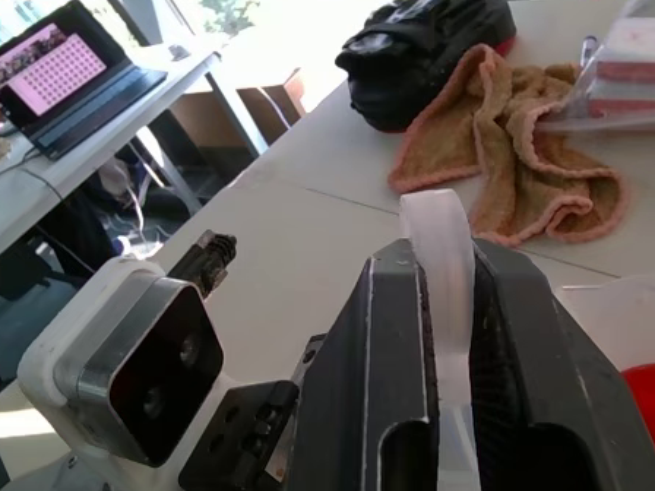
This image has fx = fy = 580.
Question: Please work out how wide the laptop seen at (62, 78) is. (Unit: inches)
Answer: around 12.9 in

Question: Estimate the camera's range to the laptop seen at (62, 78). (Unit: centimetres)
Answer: around 142.8 cm

